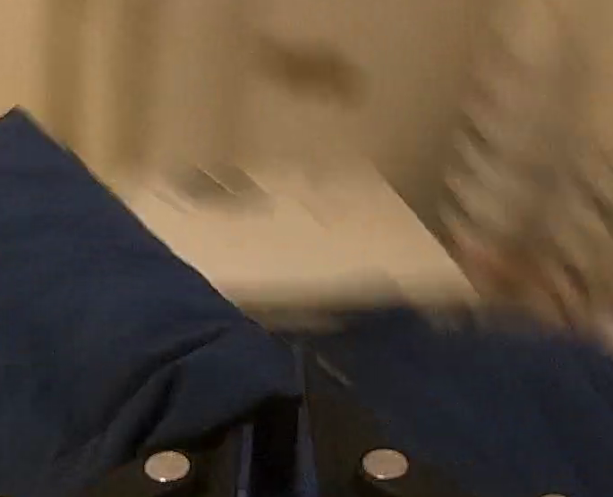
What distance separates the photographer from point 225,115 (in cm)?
100.4

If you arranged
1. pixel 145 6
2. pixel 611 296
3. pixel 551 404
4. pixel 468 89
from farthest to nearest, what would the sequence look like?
pixel 468 89 → pixel 145 6 → pixel 611 296 → pixel 551 404

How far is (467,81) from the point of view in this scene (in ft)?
3.535

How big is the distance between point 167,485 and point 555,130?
867mm

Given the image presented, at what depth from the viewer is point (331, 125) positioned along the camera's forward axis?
1061 mm

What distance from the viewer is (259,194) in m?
0.970

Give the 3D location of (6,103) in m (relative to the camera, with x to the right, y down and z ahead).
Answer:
(-0.533, -0.257, 0.858)

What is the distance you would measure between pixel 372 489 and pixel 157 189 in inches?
35.68

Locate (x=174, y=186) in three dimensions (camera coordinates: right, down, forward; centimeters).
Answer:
(-23.0, -10.8, 94.6)

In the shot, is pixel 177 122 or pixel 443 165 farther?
pixel 443 165

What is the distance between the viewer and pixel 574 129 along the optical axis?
2.607ft

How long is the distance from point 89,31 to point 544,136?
771 millimetres

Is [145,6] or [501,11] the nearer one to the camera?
[145,6]

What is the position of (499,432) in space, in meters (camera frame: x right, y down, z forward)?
(0.103, 0.098, 0.270)

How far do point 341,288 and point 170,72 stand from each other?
0.508m

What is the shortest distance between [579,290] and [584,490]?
644 millimetres

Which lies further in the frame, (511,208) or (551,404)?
(511,208)

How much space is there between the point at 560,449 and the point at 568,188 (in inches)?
26.50

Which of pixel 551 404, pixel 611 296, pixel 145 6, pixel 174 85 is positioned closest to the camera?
pixel 551 404

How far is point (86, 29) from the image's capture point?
829 mm

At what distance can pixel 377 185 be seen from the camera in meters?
1.092

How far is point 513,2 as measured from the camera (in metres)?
1.008

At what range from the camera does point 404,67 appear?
3.401 ft
